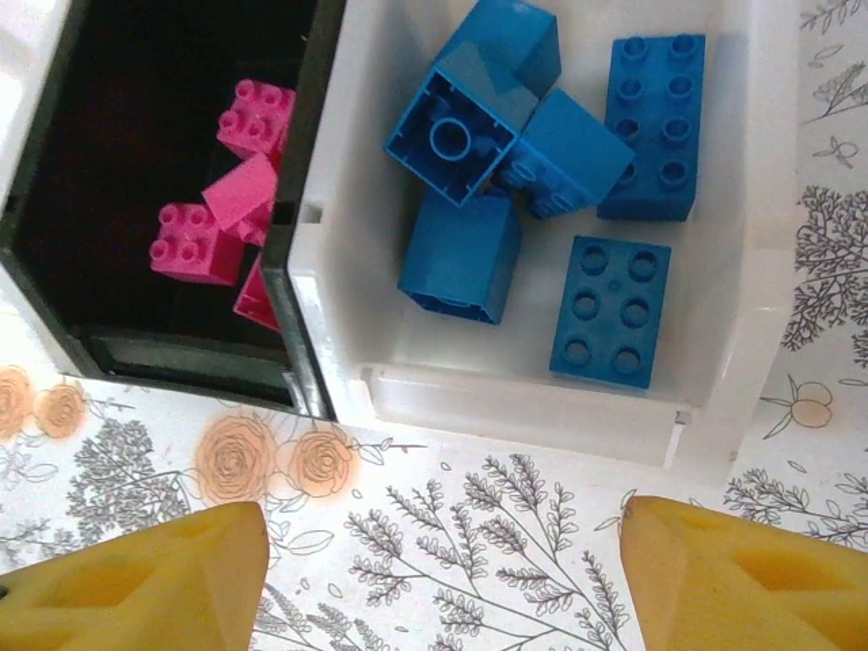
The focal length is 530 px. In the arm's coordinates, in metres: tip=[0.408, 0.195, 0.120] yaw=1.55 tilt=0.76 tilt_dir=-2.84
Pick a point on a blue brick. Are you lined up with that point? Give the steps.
Blue brick: at (616, 278)
Spot straight below the gripper: (528, 498)
Gap right in the image ≈ 0.037 m
Gap up in the image ≈ 0.070 m
Image right, in the arm's axes = (cos(yaw), sin(yaw)) = (cos(1.55), sin(1.55)) = (0.021, 1.000)
Image up, in the arm's axes = (-sin(yaw), cos(yaw)) = (-1.000, 0.021)
Move = gap right × image right + gap up × image up = 0.037 × (0.021, 1.000) + 0.070 × (-1.000, 0.021) = (-0.069, 0.038) m
Target = tip + move = (0.408, 0.195) + (-0.069, 0.038) = (0.339, 0.233) m
Distance to move = √((-0.069)² + 0.038²) = 0.079 m
Lined up (within 0.02 m)? 0.079 ≥ 0.02, so no
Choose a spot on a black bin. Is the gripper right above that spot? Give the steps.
Black bin: at (145, 71)
Spot straight below the gripper: (528, 498)
Gap right in the image ≈ -0.141 m
Gap up in the image ≈ 0.174 m
Image right, in the arm's axes = (cos(yaw), sin(yaw)) = (cos(1.55), sin(1.55)) = (0.021, 1.000)
Image up, in the arm's axes = (-sin(yaw), cos(yaw)) = (-1.000, 0.021)
Move = gap right × image right + gap up × image up = -0.141 × (0.021, 1.000) + 0.174 × (-1.000, 0.021) = (-0.177, -0.137) m
Target = tip + move = (0.408, 0.195) + (-0.177, -0.137) = (0.231, 0.058) m
Distance to move = √((-0.177)² + (-0.137)²) = 0.224 m
Lined up (within 0.02 m)? 0.224 ≥ 0.02, so no
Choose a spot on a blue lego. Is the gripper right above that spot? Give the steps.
Blue lego: at (463, 254)
Spot straight below the gripper: (528, 498)
Gap right in the image ≈ -0.012 m
Gap up in the image ≈ 0.080 m
Image right, in the arm's axes = (cos(yaw), sin(yaw)) = (cos(1.55), sin(1.55)) = (0.021, 1.000)
Image up, in the arm's axes = (-sin(yaw), cos(yaw)) = (-1.000, 0.021)
Move = gap right × image right + gap up × image up = -0.012 × (0.021, 1.000) + 0.080 × (-1.000, 0.021) = (-0.080, -0.010) m
Target = tip + move = (0.408, 0.195) + (-0.080, -0.010) = (0.328, 0.185) m
Distance to move = √((-0.080)² + (-0.010)²) = 0.081 m
Lined up (within 0.02 m)? 0.081 ≥ 0.02, so no
